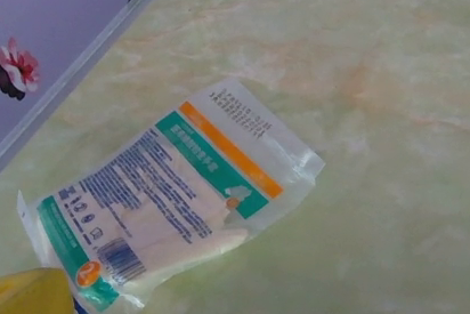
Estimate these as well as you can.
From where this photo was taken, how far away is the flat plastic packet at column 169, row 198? 20 centimeters.
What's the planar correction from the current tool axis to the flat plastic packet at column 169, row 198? Left 6 centimeters, then down 6 centimeters.
